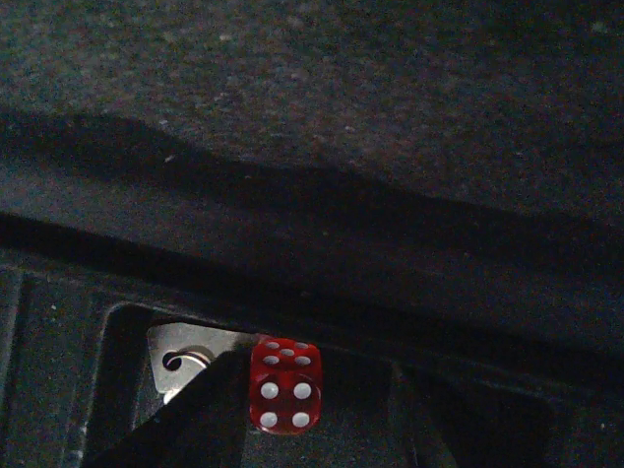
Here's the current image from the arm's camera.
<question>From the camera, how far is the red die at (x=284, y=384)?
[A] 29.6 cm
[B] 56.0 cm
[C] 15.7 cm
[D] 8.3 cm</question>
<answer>D</answer>
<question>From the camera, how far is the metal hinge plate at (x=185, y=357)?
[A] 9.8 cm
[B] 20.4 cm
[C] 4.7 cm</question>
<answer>A</answer>
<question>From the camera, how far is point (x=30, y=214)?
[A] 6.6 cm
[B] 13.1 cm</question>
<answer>A</answer>
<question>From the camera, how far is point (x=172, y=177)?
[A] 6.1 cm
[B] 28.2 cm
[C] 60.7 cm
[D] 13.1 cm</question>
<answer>A</answer>
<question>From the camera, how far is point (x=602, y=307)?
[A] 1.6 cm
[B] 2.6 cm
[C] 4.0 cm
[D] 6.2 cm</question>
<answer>D</answer>
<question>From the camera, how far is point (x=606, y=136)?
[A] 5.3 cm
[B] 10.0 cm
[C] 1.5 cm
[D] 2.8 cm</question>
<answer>A</answer>
